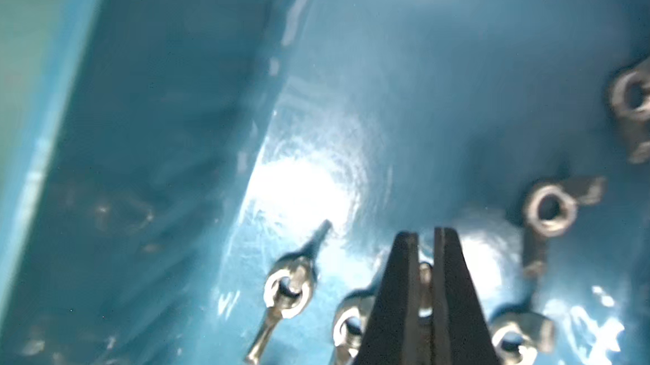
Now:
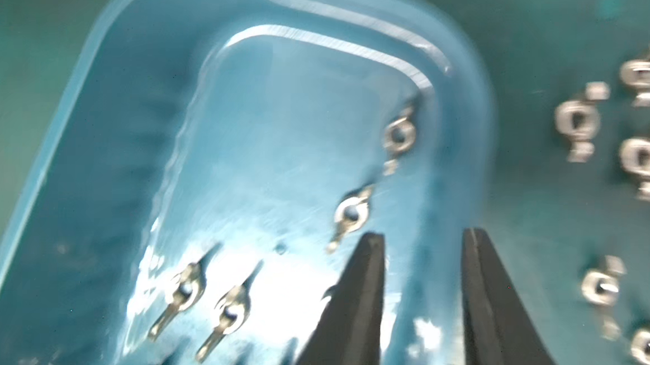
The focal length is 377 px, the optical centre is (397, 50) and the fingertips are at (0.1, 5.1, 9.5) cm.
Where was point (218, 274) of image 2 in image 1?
[336, 270]
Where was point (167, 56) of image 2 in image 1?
out of view
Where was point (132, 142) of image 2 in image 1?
[205, 64]
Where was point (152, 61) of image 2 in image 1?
out of view
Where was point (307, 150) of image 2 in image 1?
[482, 100]
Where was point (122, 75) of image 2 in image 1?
out of view
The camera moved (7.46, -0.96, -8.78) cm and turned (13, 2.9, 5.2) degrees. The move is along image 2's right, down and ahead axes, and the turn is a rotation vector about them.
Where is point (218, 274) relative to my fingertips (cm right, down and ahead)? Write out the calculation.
Same point in image 1: (336, 270)
Lens distortion: small
Corrected for the turn = (336, 270) rotated by (-13, -2.9, -5.2) degrees = (331, 415)
Parallax in y = 415 - 274 = 141 px
Pixels from centre = 415 - 50 = 365 px
Depth = (focal length * move down - pixels from centre * move ahead) / parallax = (377 * (-0.96) - 365 * (-8.78)) / 141 = (-361.92 - (-3204.7)) / 141 = 2842.78 / 141 = 20.2 cm
Right of the camera ≈ -9.6 cm
Down from the camera ≈ 11.3 cm
Offset = (right, down, depth) - fingertips = (-9.6, 11.3, 20.2) - (0.1, 5.1, 9.5) = (-9.7, 6.2, 10.7) cm
Between the fingers? no
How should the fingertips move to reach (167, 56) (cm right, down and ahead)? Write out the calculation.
Same point in image 1: out of view, so can't triangulate
Depth ≈ 19.0 cm
Right of the camera = (x - centre x) * depth / focal length = (167 - 397) * 19.0 / 377 = -11.6 cm
Down from the camera = (y - centre y) * depth / focal length = (56 - 50) * 19.0 / 377 = 0.3 cm
Offset = (right, down, depth) - fingertips = (-11.6, 0.3, 19.0) - (0.1, 5.1, 9.5) = (-11.7, -4.8, 9.5) cm
Between the fingers? no
